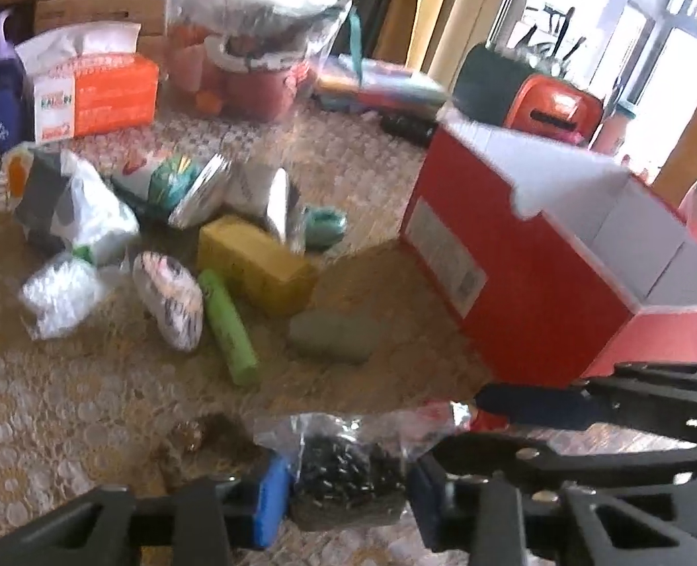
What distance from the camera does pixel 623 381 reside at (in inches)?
7.06

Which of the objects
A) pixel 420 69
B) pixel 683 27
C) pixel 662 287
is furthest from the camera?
pixel 683 27

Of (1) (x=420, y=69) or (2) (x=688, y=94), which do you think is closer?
(1) (x=420, y=69)

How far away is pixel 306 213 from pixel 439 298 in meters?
0.12

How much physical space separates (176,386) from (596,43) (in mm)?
2534

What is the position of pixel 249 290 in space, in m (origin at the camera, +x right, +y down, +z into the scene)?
(-0.061, 0.004, 0.302)

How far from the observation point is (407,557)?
0.671ft

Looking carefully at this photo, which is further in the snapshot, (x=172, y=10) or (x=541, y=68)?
(x=541, y=68)

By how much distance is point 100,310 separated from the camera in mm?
272

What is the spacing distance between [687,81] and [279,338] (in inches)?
119.08

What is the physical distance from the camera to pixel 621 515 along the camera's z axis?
7.6 cm

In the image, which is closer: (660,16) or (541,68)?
(541,68)

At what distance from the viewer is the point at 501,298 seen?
1.019ft

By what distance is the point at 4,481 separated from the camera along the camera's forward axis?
175mm

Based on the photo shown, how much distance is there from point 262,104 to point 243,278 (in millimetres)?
302

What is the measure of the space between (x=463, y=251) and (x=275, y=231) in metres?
0.13

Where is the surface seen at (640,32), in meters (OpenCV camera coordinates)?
(1.601, -1.460, 2.141)

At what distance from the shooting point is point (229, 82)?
1.657ft

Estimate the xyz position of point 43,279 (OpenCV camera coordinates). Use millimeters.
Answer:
(-170, -7, 238)

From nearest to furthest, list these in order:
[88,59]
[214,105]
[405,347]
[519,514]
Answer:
1. [519,514]
2. [405,347]
3. [88,59]
4. [214,105]

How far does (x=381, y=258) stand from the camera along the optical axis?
39.0 cm

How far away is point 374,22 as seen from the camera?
5.039 feet

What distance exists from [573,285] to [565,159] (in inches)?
9.00
